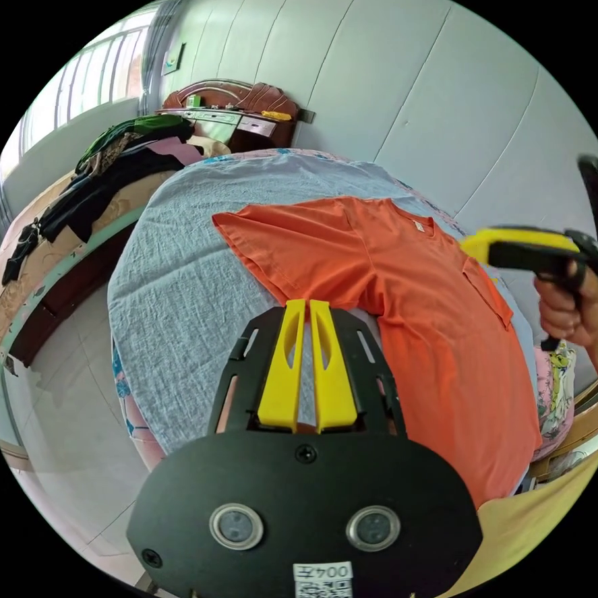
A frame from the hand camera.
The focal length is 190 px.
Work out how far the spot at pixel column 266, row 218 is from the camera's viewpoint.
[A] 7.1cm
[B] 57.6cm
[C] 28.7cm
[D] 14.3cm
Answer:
[C] 28.7cm
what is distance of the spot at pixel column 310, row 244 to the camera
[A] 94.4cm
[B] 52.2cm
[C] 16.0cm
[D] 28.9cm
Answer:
[D] 28.9cm
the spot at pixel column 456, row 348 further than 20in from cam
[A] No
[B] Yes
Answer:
[A] No
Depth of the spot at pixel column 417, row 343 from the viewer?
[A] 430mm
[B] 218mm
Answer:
[B] 218mm
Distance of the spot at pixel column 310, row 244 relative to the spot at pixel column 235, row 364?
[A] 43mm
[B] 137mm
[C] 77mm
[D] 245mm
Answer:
[D] 245mm
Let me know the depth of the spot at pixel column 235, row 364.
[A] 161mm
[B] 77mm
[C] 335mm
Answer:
[B] 77mm
